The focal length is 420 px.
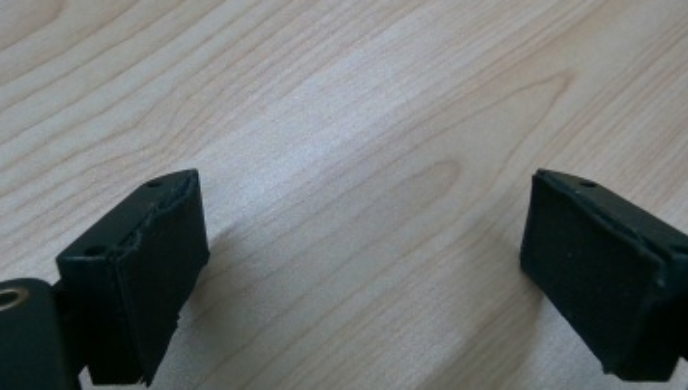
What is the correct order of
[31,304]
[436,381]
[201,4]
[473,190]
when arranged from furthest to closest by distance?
[201,4]
[473,190]
[436,381]
[31,304]

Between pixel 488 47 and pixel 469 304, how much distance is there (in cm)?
8.2

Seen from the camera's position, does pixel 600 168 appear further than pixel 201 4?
No

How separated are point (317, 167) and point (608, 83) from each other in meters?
0.093

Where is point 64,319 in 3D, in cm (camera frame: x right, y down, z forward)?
(-4.2, 1.9, 6.1)

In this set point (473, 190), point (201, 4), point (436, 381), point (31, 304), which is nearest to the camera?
point (31, 304)

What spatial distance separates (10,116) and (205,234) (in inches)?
2.89

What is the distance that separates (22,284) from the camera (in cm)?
6.3

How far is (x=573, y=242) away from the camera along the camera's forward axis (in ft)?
0.257

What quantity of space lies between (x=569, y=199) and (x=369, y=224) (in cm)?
4.6

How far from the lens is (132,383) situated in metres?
0.066

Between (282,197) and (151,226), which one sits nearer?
(151,226)

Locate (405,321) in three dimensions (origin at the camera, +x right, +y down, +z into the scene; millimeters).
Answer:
(14, 30, 97)

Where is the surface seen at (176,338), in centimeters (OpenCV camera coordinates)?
(-3.9, 3.3, 9.4)

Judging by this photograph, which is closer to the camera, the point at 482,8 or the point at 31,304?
the point at 31,304

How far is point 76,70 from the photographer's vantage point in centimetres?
12.6

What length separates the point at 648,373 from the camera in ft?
0.219

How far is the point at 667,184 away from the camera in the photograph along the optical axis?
114mm

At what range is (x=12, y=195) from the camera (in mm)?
108

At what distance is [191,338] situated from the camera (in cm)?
9.4

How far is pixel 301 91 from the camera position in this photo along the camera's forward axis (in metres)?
0.125

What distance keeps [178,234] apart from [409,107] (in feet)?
0.245
